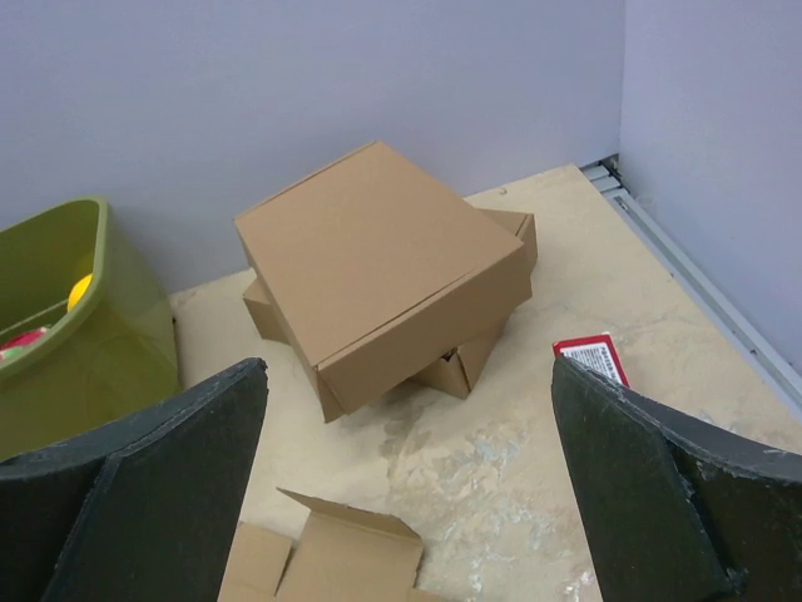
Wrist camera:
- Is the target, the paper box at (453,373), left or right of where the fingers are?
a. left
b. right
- b
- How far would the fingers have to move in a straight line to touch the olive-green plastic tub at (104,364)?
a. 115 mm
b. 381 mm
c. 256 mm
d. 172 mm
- b
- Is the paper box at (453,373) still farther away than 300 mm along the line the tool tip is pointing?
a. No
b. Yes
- a
